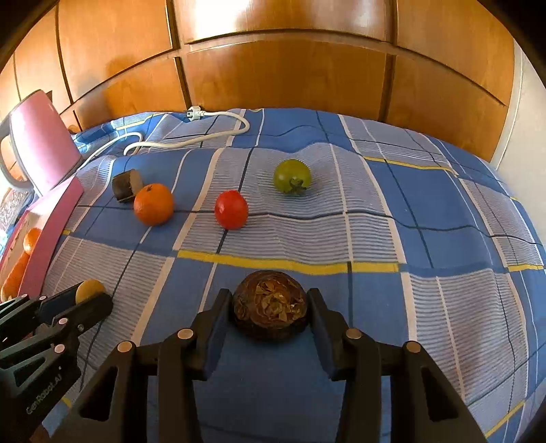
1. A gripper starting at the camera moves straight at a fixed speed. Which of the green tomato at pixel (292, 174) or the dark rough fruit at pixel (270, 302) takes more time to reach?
The green tomato
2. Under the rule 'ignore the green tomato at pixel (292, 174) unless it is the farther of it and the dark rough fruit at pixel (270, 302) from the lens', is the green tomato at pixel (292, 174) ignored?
No
